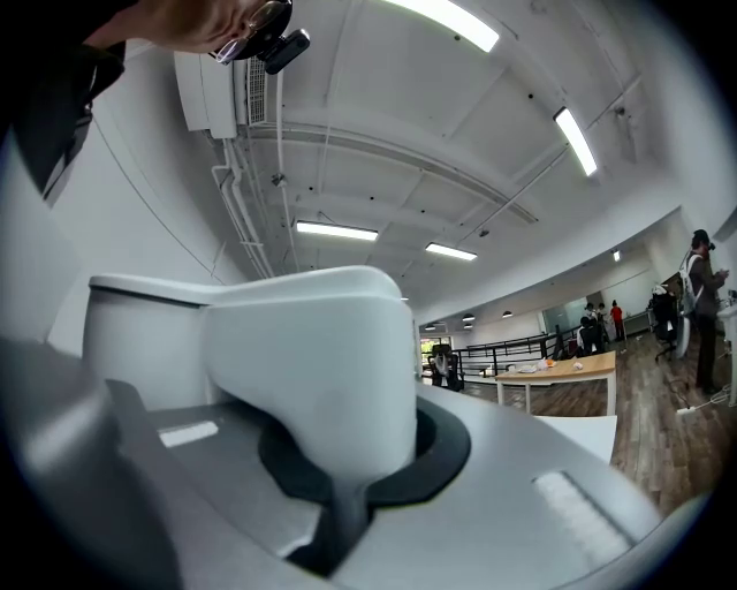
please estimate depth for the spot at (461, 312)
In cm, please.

462.3

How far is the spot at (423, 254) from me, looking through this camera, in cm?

440.0

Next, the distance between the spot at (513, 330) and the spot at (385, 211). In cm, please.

474.1

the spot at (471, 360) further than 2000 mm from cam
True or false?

true

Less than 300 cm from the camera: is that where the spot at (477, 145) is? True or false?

true

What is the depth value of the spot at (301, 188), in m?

2.361

